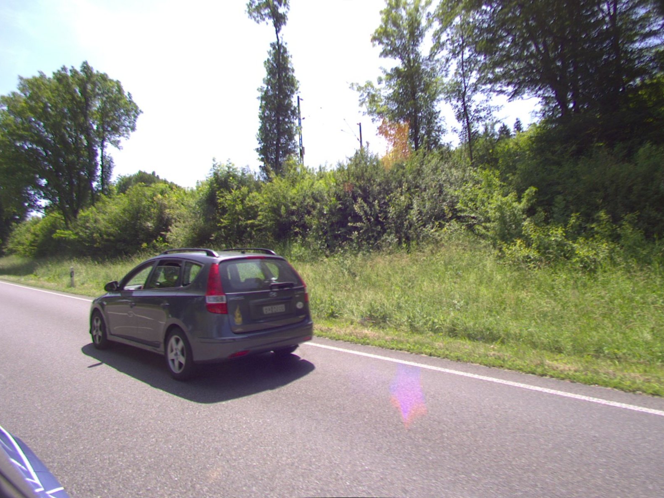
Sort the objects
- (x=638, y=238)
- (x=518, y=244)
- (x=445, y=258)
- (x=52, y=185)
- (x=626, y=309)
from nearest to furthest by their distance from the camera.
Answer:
1. (x=626, y=309)
2. (x=638, y=238)
3. (x=518, y=244)
4. (x=445, y=258)
5. (x=52, y=185)

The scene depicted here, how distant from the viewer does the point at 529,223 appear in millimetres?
11461

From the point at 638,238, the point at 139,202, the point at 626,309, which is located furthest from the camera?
the point at 139,202

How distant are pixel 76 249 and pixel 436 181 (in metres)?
36.3

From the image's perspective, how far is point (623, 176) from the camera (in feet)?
36.6

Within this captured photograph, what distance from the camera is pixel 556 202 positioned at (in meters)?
14.2

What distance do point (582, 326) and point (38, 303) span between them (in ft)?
51.9

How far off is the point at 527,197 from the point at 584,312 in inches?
250

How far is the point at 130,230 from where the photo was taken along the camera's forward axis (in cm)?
3077

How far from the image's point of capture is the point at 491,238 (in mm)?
14085

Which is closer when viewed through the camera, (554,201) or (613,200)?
(613,200)

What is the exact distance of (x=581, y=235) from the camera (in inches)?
454

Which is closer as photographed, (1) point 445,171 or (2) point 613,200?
(2) point 613,200

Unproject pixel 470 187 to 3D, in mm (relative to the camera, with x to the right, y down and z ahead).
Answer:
(5418, -2340, 15915)

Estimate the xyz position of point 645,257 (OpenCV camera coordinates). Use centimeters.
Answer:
(732, 20, 934)

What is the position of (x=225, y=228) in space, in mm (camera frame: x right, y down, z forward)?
(-5788, -1117, 23000)

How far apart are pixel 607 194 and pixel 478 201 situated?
3971mm

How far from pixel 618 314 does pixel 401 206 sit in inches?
372

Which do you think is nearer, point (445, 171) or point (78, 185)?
point (445, 171)

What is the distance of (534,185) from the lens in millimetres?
14472

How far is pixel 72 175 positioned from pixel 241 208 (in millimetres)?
38239

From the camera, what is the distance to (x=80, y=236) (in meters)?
35.1

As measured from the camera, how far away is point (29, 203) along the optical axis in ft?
146
